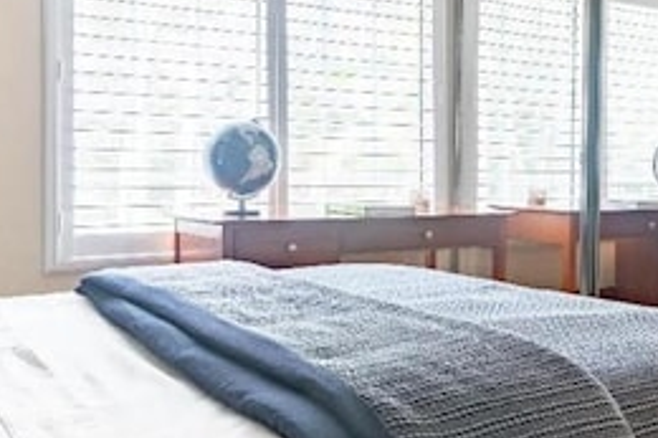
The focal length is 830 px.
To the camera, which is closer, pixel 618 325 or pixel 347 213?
pixel 618 325

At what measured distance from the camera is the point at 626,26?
332 cm

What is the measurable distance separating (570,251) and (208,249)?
151 cm

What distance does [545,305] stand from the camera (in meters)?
1.58

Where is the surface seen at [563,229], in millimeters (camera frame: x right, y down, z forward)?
(1009, 40, 3556)

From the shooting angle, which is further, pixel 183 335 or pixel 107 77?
pixel 107 77

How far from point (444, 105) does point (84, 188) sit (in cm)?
182

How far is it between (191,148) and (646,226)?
1896mm

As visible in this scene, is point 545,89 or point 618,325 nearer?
point 618,325

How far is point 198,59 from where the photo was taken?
356 cm

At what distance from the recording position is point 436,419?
36.5 inches

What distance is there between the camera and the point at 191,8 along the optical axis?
354 cm

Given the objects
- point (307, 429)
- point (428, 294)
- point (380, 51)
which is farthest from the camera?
point (380, 51)

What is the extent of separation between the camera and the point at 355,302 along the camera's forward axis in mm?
1507

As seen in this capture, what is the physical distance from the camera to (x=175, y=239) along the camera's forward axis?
3.49 meters

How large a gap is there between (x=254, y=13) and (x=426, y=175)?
118 centimetres

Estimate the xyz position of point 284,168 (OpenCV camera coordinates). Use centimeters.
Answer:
(-20, -23, 378)

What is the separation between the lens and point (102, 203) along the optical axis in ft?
11.2

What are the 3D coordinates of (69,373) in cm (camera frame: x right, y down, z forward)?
(-39, 23, 129)

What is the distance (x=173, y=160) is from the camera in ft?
11.6

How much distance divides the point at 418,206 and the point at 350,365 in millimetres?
3003

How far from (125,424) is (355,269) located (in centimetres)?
111

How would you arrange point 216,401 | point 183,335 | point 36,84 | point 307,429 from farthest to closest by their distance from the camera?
point 36,84
point 183,335
point 216,401
point 307,429
